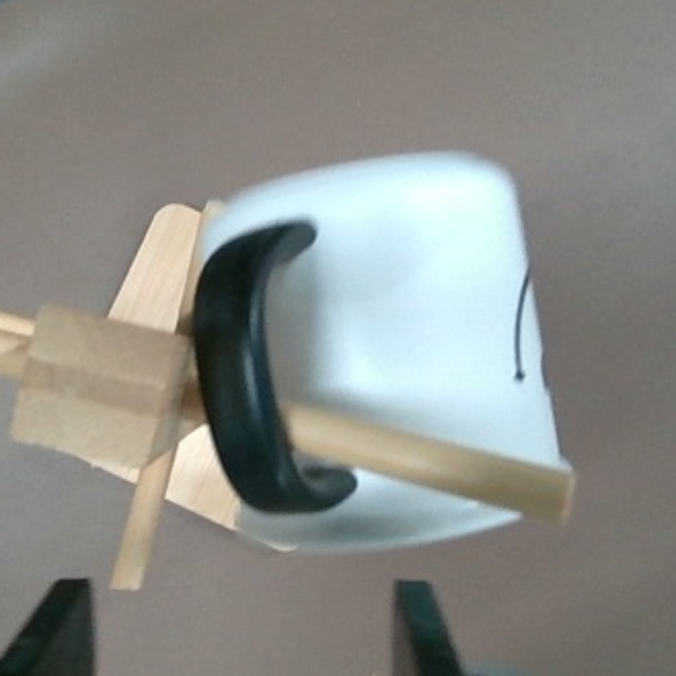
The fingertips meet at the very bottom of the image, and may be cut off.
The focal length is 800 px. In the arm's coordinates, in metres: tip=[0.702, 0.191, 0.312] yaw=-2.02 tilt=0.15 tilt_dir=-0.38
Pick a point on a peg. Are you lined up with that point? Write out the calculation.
Peg: pixel (451, 459)
Where the gripper would land: (282, 479)
Offset right in the image ≈ 0.041 m
Offset up in the image ≈ 0.039 m
Image right, in the arm's axes = (cos(yaw), sin(yaw)) = (cos(-2.02), sin(-2.02)) = (-0.434, -0.901)
Image up, in the arm's axes = (-sin(yaw), cos(yaw)) = (0.901, -0.434)
Move = offset right * image right + offset up * image up = 0.041 * (-0.434, -0.901) + 0.039 * (0.901, -0.434) = (0.017, -0.054) m
New position = tip + move = (0.702, 0.191) + (0.017, -0.054) = (0.719, 0.137) m
Distance to move = sqrt(0.017^2 + (-0.054)^2) = 0.057 m
Lined up (within 0.02 m)? 0.057 >= 0.02, so no
